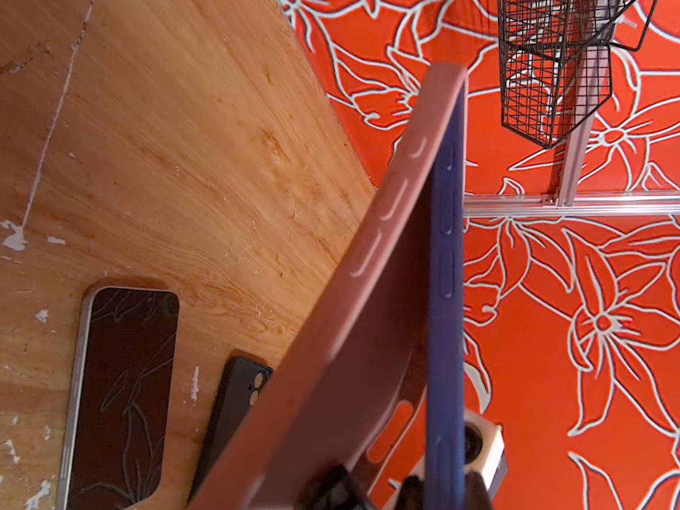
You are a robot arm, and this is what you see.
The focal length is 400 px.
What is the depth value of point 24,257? approx. 28.2 centimetres
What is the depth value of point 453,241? approx. 8.7 centimetres
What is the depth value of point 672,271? approx. 64.3 centimetres
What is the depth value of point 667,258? approx. 65.5 centimetres
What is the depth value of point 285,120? approx. 53.5 centimetres
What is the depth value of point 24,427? approx. 27.9 centimetres
